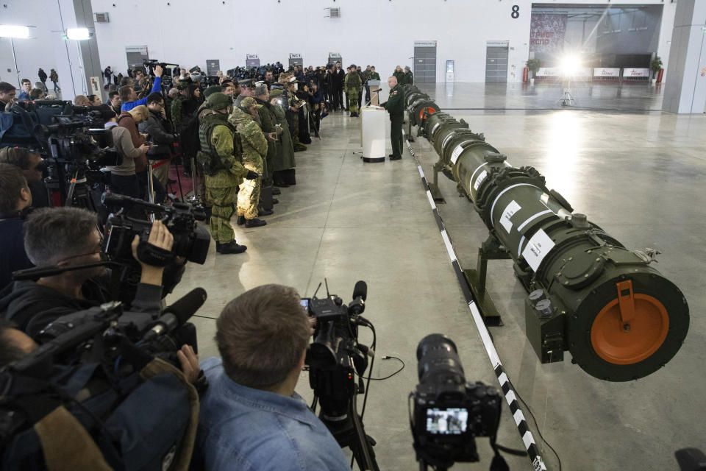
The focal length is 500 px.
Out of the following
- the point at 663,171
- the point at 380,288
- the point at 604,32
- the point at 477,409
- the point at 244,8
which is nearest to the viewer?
the point at 477,409

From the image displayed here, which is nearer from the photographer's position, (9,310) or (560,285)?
(9,310)

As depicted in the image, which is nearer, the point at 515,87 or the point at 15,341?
the point at 15,341

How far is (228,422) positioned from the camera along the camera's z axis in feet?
4.29

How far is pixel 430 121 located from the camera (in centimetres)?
822

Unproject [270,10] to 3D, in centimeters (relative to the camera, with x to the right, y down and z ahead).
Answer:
(-449, -1218, 2697)

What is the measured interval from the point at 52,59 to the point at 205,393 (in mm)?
29508

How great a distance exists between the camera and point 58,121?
14.2ft

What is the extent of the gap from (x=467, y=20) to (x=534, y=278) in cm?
2851

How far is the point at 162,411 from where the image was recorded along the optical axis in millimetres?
1078

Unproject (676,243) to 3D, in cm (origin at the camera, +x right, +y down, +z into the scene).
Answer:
(370, 10, 569)

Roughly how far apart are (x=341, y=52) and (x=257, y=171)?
936 inches

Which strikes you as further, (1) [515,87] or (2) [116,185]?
(1) [515,87]

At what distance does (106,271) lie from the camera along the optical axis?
240cm

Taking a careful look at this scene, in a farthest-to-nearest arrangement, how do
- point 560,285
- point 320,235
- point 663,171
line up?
point 663,171 > point 320,235 > point 560,285

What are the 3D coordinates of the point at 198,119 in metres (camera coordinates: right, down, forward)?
(-1.86, -1.40, 6.00)

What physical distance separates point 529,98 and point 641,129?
832 centimetres

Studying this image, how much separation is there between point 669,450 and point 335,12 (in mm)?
27893

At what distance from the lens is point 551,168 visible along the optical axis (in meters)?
9.26

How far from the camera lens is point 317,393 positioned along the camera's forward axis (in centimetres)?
192

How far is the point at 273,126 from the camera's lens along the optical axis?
7461 millimetres

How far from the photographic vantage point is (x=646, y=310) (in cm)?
260

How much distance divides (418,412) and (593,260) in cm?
190
